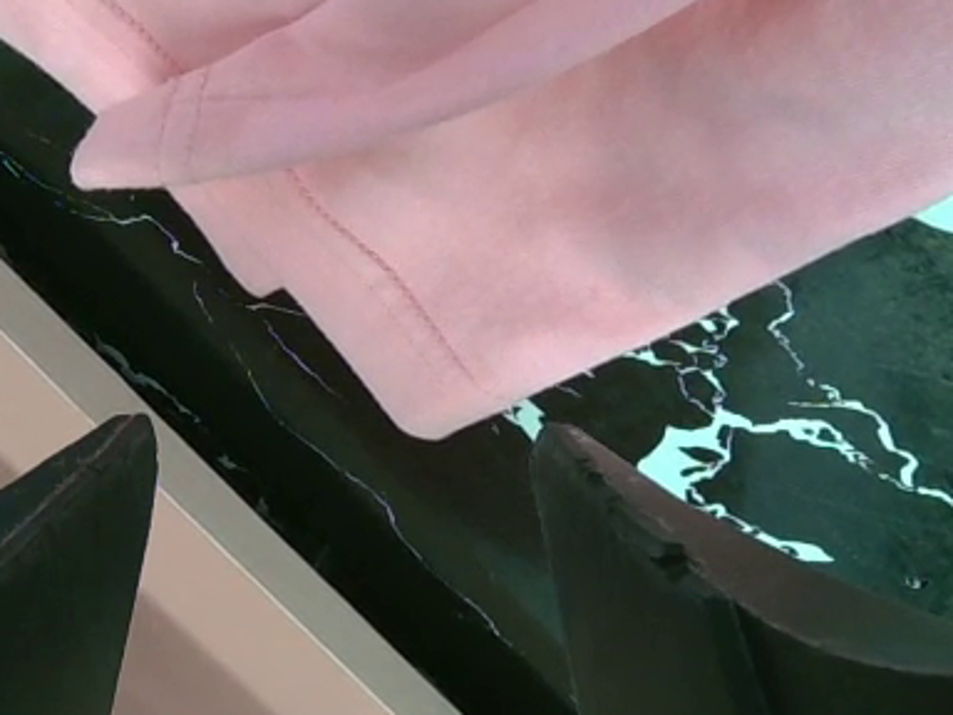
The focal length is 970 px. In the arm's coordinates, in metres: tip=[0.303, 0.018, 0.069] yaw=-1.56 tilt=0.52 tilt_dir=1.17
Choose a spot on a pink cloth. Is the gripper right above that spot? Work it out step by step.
Pink cloth: pixel (519, 35)
Going straight down, the gripper lands at: (473, 271)
Offset right in the image ≈ 0.008 m
Offset up in the image ≈ 0.053 m
Image right, in the arm's axes = (cos(yaw), sin(yaw)) = (cos(-1.56), sin(-1.56)) = (0.011, -1.000)
Image up, in the arm's axes = (-sin(yaw), cos(yaw)) = (1.000, 0.011)
Move = offset right × image right + offset up × image up = 0.008 × (0.011, -1.000) + 0.053 × (1.000, 0.011) = (0.053, -0.007) m
New position = tip + move = (0.303, 0.018) + (0.053, -0.007) = (0.356, 0.011) m
Distance to move = √(0.053² + (-0.007)²) = 0.053 m
Lined up (within 0.02 m)? 0.053 ≥ 0.02, so no
